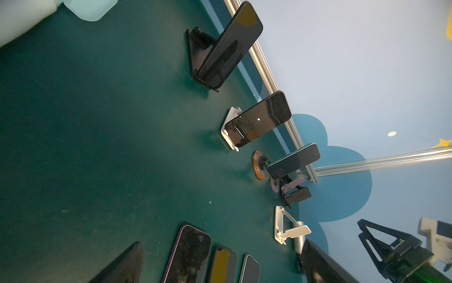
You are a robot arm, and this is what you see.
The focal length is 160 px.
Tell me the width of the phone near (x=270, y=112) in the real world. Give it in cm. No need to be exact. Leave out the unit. 7
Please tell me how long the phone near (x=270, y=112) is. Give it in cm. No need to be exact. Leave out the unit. 14
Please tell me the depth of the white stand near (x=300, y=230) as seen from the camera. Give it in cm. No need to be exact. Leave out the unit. 49
